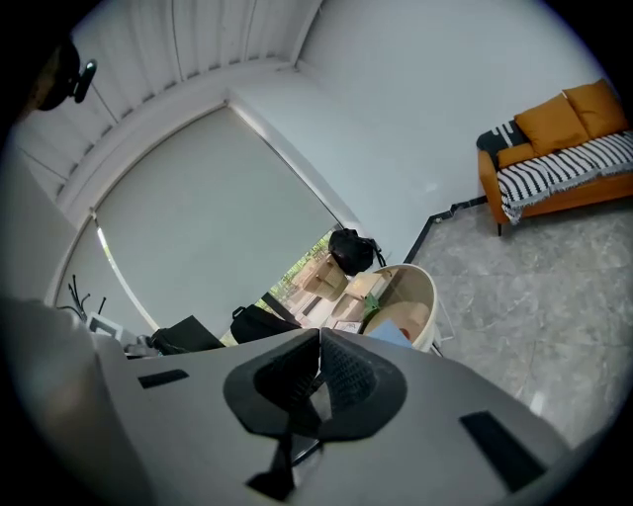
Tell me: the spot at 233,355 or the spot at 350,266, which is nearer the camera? the spot at 233,355
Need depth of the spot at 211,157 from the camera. approximately 102.5 centimeters
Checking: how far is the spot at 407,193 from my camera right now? approximately 152.7 centimeters
